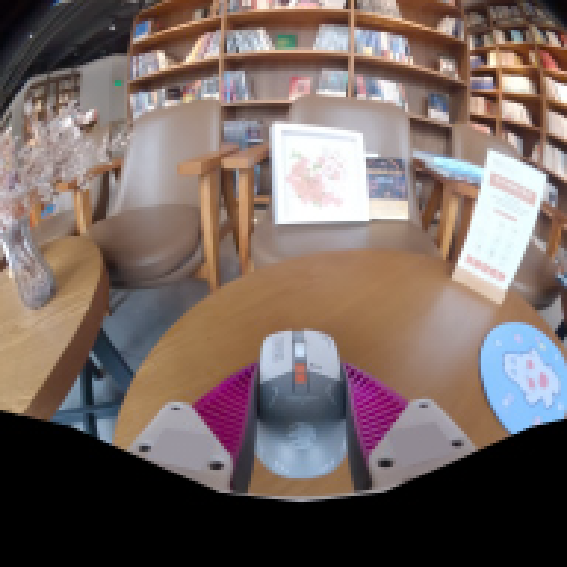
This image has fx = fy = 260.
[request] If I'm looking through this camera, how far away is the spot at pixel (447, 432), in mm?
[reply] 70mm.
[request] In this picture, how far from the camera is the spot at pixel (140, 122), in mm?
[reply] 800mm.
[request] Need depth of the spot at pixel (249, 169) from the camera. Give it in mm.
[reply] 652mm.
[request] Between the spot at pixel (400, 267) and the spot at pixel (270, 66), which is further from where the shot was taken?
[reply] The spot at pixel (270, 66).
